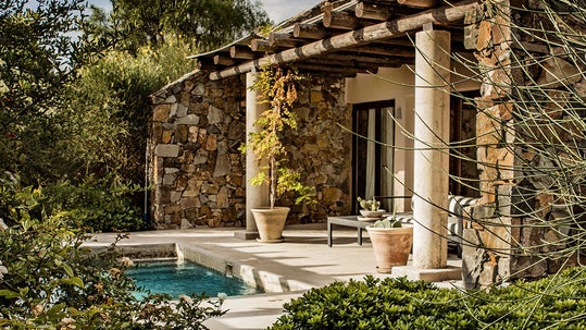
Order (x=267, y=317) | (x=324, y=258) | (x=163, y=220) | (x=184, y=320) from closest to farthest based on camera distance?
(x=184, y=320)
(x=267, y=317)
(x=324, y=258)
(x=163, y=220)

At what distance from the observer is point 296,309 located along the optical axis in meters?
3.70

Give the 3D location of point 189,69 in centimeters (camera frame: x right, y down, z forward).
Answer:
(-220, -204, 1621)

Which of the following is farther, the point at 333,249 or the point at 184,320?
the point at 333,249

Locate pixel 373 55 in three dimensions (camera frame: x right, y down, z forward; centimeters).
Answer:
(118, -159, 1089)

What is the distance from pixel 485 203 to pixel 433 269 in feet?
5.91

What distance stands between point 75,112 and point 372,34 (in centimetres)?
536

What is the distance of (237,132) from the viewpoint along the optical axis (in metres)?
14.9

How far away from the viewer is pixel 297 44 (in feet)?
34.5

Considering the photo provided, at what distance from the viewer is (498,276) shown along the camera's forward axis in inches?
240

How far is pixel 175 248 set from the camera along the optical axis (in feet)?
38.8

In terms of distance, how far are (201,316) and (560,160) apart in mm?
2064

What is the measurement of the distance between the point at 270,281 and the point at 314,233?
4.61m

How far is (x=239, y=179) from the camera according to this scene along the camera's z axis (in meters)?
14.9

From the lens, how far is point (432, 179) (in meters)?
7.64

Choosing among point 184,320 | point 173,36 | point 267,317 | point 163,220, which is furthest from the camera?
point 173,36

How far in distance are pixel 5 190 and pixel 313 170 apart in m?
12.2

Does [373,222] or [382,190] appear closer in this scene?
[373,222]

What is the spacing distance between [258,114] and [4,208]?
9415mm

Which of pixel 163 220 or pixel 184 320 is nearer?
pixel 184 320

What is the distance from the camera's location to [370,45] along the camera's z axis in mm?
9922

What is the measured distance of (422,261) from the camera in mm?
7891

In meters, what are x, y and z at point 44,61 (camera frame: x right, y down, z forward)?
(-1.04, -0.43, 3.20)
